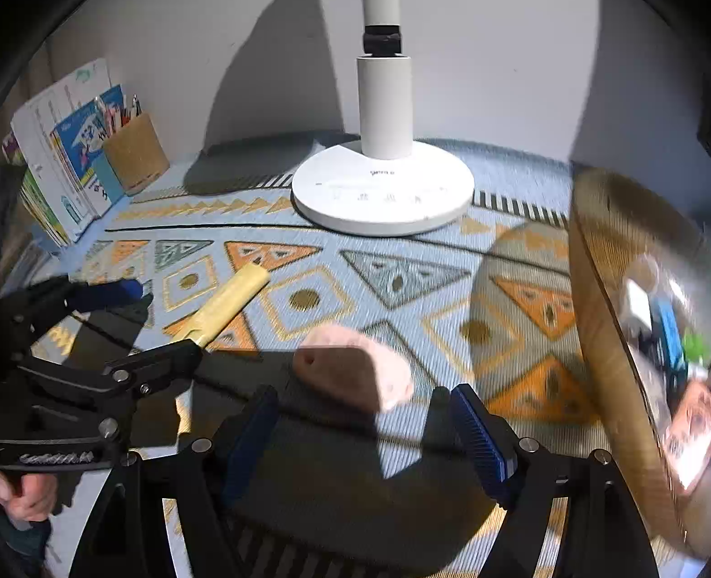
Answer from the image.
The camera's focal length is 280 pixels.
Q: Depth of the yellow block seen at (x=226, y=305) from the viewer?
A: approximately 15.4 cm
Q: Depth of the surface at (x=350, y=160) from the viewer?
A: approximately 24.0 cm
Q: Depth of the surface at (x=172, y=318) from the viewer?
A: approximately 16.4 cm
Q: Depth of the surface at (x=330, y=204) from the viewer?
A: approximately 19.7 cm
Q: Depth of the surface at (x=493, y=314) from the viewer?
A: approximately 14.6 cm
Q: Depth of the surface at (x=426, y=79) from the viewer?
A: approximately 22.5 cm
